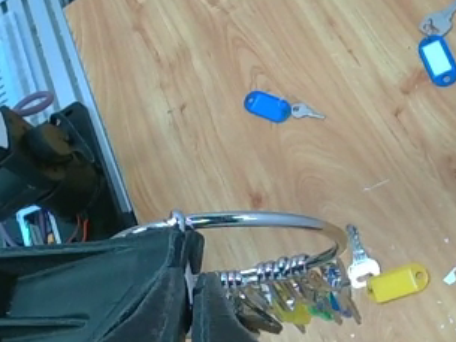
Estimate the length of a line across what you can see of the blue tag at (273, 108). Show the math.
Actual size ≈ 4.8 cm
Edges: (245, 97), (291, 116)
Apparent size = sqrt((291 - 245)^2 + (116 - 97)^2) = 50 px
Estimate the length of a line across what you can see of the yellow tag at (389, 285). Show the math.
Actual size ≈ 4.7 cm
Edges: (368, 292), (428, 273)
Apparent size = sqrt((428 - 368)^2 + (292 - 273)^2) = 63 px
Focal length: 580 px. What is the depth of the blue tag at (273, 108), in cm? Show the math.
Depth = focal length * actual size / apparent size = 580 * 4.8 / 50 = 55.7 cm
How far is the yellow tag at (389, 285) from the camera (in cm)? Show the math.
Depth = focal length * actual size / apparent size = 580 * 4.7 / 63 = 43.3 cm
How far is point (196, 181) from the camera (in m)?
0.553
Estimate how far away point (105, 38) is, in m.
0.655
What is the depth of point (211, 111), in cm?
56.8
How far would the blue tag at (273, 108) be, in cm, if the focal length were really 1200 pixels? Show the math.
Depth = focal length * actual size / apparent size = 1200 * 4.8 / 50 = 115.2 cm
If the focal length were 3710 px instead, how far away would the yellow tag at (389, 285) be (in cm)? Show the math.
Depth = focal length * actual size / apparent size = 3710 * 4.7 / 63 = 276.8 cm
